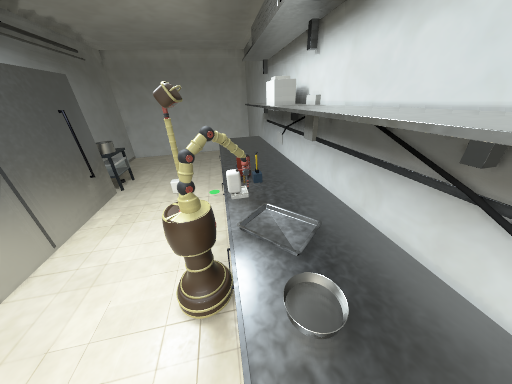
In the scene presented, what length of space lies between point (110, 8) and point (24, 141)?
2592 mm

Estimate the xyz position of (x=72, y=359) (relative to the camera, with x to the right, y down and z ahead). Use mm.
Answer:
(-1425, 1301, 1433)

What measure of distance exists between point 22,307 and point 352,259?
307.0cm

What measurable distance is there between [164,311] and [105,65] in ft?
23.468

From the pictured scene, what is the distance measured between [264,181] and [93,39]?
584.5 cm

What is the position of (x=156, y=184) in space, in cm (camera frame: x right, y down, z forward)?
(-240.3, -18.1, 445.4)

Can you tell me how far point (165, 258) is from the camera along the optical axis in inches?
91.35

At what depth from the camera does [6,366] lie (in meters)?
1.412

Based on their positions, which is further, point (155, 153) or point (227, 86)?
point (155, 153)

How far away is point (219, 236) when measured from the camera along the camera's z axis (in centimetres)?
264.9

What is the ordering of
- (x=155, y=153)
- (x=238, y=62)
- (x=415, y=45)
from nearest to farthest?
1. (x=415, y=45)
2. (x=238, y=62)
3. (x=155, y=153)

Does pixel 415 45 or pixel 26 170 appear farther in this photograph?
pixel 26 170

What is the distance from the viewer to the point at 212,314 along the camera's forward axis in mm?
1654

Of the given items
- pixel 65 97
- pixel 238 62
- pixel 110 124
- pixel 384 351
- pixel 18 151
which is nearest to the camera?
pixel 384 351

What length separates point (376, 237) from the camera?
1.244 m

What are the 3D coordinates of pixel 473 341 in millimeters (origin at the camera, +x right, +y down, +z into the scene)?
(838, 576, 711)

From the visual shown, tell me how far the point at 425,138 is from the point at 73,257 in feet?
12.442

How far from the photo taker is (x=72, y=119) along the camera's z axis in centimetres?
312.1

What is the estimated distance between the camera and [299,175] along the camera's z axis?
2.279m

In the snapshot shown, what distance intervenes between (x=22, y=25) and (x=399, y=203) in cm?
615.3

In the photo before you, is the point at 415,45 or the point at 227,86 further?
the point at 227,86

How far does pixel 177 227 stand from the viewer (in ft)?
4.288

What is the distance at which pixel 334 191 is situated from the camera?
1.996 m
